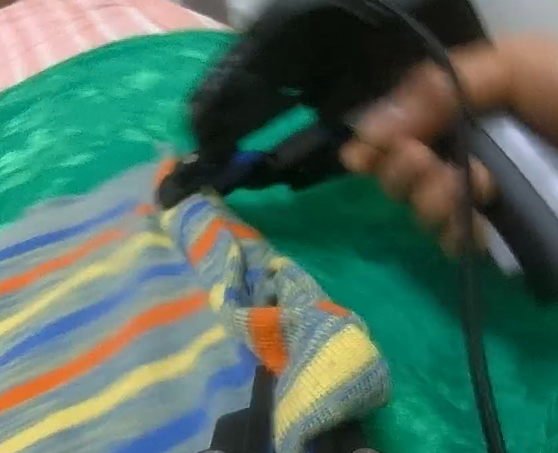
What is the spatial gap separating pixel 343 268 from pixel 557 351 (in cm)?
10.3

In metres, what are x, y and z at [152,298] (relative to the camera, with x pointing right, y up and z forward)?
(-0.052, -0.029, 0.163)

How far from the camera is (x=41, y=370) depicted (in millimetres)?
139

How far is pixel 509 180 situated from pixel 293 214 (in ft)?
0.417

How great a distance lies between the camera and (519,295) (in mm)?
162

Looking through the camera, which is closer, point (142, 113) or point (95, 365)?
point (95, 365)

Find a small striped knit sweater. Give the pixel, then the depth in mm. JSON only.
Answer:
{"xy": [7, 366], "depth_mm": 141}

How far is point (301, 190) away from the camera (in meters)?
0.238

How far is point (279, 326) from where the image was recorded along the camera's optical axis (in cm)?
13.1

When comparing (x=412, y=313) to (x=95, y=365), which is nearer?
(x=95, y=365)

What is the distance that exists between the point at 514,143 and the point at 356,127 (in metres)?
0.058

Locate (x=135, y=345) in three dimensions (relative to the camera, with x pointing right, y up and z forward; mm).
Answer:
(-54, -44, 145)

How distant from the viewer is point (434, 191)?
0.130 meters

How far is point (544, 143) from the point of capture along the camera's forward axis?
11.1cm

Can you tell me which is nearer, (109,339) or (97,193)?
(109,339)

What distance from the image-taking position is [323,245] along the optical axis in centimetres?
20.0

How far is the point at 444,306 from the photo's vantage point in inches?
6.37

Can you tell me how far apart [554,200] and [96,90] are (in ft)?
1.686
